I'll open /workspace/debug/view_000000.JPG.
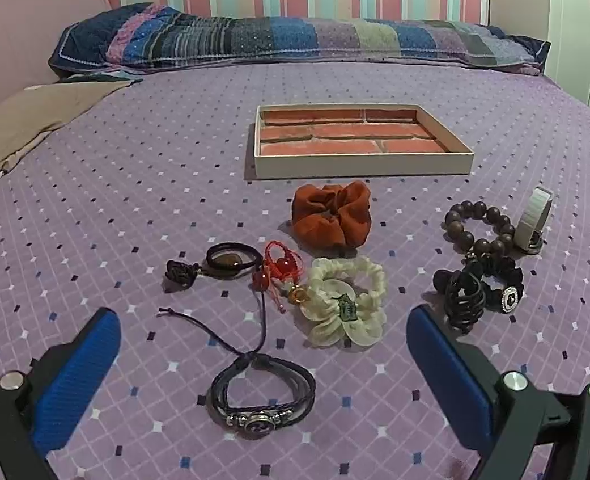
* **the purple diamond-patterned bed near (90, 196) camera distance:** 43.6 centimetres
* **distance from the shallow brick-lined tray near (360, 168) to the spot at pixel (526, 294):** 27.8 centimetres
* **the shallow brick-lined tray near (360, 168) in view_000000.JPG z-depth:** 47.2 centimetres
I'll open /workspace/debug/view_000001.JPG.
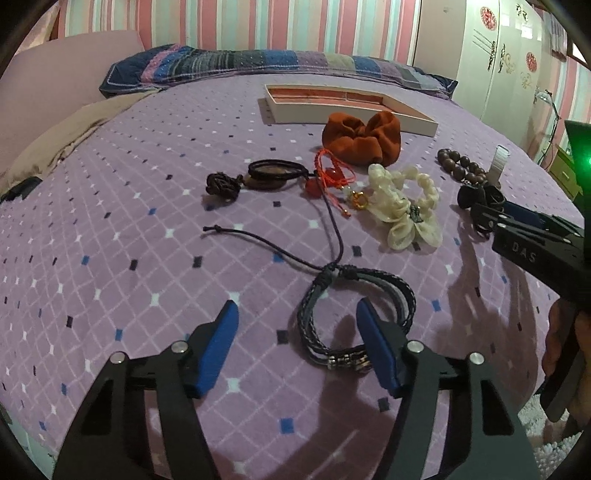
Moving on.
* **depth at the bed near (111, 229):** 14.7 centimetres
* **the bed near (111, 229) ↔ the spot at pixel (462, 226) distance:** 32.6 centimetres
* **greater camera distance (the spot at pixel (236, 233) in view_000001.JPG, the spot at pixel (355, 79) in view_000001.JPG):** the spot at pixel (355, 79) in view_000001.JPG
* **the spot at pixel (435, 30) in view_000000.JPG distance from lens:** 121.8 centimetres
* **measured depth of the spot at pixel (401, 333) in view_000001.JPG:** 8.3 centimetres
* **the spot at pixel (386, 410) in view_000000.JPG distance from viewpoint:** 22.9 centimetres
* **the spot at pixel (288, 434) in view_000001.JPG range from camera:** 8.4 centimetres
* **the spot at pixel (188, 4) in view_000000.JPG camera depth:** 153.4 centimetres
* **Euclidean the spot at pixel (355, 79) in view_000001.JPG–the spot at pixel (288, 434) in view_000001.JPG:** 135.0 centimetres
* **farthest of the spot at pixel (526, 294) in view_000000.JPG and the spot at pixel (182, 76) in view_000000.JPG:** the spot at pixel (182, 76) in view_000000.JPG
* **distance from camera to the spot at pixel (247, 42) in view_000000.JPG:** 114.7 centimetres
